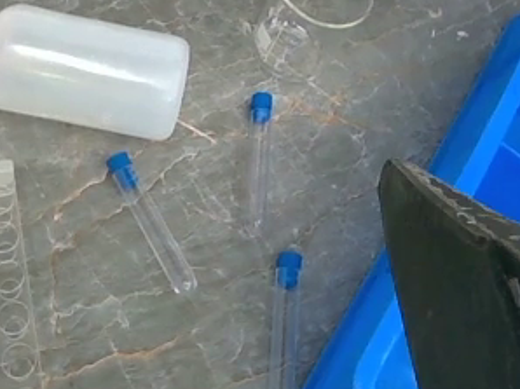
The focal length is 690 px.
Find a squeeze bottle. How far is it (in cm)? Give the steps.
Location: (44, 63)
Opposite edges: (23, 115), (67, 14)
Apparent size = sqrt((67 - 23)^2 + (115 - 14)^2) = 110 px
Physical size: about 5.8 cm
Distance = focal length * physical size / apparent size = 690 * 5.8 / 110 = 36.4 cm
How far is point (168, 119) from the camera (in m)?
0.360
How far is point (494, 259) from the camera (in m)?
0.095
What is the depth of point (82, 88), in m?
0.352
